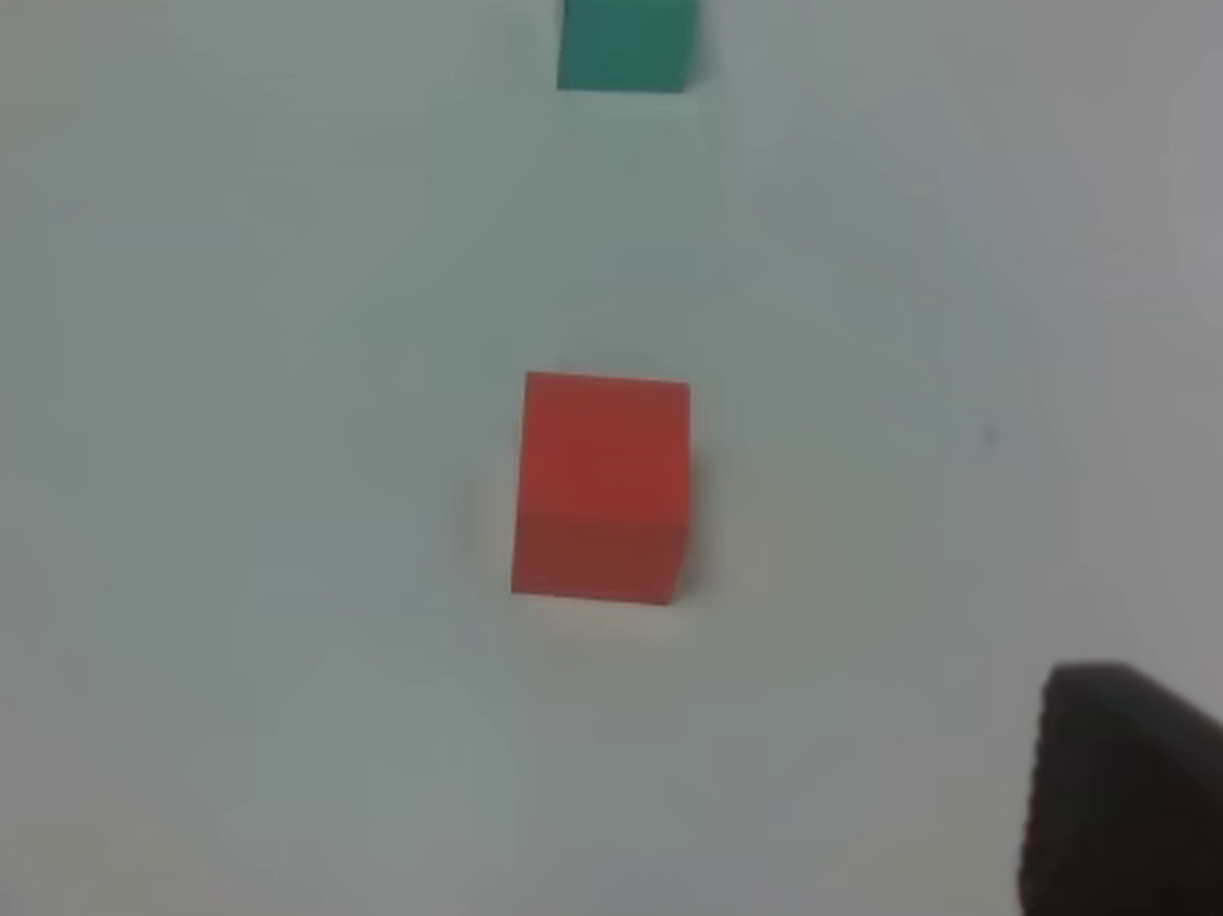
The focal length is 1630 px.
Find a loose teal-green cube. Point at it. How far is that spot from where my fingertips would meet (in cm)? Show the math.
Where the fingertips would meet: pixel (464, 759), depth ≈ 12.0 cm
Loose teal-green cube: pixel (627, 1), depth ≈ 49.4 cm
Forward = object depth − fingertip depth = 49.4 − 12.0 = 37.4 cm
Right of the fingertips ≈ 5.7 cm
Down from the fingertips ≈ -13.6 cm
Total distance = √(forward² + right² + down²) = √(37.4² + 5.7² + (-13.6)²) = 40.2 cm
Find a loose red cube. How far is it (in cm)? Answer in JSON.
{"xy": [606, 486], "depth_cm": 37.7}
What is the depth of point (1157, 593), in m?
0.410
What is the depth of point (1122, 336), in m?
0.462
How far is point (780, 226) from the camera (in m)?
0.487
